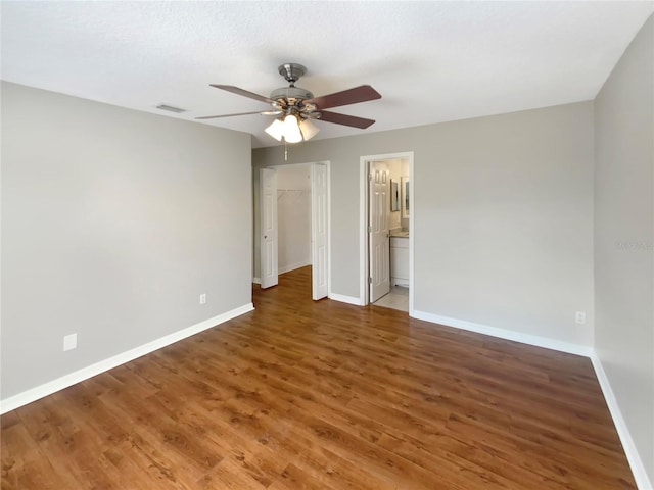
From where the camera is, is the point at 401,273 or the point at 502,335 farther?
the point at 401,273

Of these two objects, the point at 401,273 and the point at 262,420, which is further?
the point at 401,273

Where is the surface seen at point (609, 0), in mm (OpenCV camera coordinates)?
(1298, -1124, 1439)

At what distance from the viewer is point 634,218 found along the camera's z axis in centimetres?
179

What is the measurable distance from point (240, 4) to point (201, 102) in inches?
61.8

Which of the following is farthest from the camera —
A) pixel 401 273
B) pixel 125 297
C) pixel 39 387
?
pixel 401 273

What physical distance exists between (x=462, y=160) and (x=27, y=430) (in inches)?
175

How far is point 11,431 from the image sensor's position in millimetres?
2109

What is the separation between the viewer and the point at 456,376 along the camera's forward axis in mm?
2748

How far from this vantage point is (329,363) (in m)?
2.96

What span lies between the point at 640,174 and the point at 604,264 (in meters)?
1.11

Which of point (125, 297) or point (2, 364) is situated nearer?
point (2, 364)

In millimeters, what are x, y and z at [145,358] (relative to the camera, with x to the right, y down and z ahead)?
(-1784, 1121, 3082)

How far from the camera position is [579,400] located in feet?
7.82

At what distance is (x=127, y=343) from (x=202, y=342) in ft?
2.32

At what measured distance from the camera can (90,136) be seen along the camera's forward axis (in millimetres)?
2697

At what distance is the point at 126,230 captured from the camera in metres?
2.98

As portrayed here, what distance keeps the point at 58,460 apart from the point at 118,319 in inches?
51.4

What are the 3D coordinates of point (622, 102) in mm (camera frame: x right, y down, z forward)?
(1893, -912, 2006)

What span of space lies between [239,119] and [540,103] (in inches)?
119

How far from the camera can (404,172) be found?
585 cm

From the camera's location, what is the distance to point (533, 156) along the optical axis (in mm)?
3145

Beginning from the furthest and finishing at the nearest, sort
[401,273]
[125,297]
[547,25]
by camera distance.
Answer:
[401,273] > [125,297] > [547,25]
